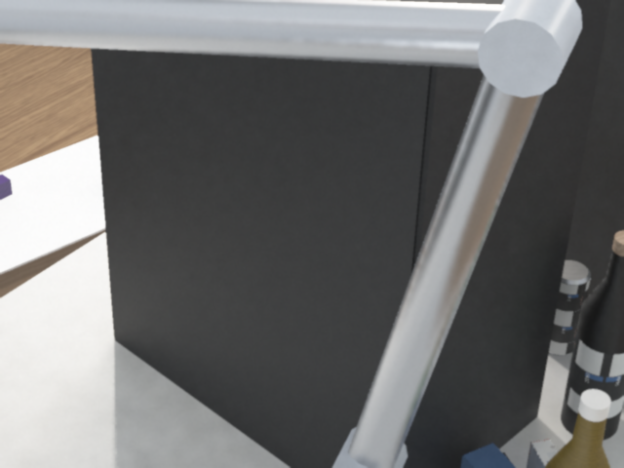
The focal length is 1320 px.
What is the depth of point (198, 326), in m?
1.685
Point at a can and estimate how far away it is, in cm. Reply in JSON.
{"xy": [569, 307], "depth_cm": 180.3}
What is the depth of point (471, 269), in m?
1.239
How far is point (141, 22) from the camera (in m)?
1.197
